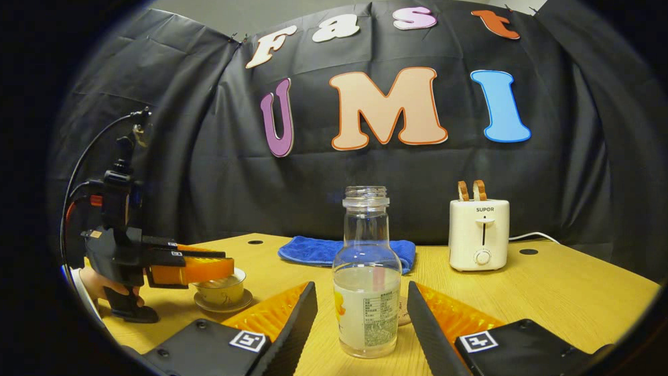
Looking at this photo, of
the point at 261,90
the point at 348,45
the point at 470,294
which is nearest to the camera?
the point at 470,294

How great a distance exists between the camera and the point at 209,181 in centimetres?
101.0

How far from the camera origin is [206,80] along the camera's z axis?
1019mm

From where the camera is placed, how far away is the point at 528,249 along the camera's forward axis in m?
0.377

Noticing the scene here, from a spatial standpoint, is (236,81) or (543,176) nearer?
(543,176)

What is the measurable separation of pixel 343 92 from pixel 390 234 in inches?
22.52

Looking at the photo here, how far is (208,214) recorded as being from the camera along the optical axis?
3.335 feet

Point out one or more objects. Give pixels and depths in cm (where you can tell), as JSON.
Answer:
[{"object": "clear uncapped water bottle", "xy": [367, 281]}, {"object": "small cup", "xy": [220, 294], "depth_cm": 22.9}]

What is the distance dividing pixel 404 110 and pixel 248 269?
659mm

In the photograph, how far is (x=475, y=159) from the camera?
51.2 cm

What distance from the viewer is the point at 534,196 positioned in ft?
1.401

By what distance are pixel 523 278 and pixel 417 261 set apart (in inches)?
10.63

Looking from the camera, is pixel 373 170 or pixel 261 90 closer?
pixel 373 170

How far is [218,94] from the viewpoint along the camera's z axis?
101.3 centimetres

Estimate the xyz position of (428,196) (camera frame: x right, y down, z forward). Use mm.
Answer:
(274, 29, 579)

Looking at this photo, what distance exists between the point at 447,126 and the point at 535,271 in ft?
1.651

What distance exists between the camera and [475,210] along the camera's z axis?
1.100 ft

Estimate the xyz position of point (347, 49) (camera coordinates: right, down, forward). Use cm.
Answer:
(2.6, -63.3, 69.3)
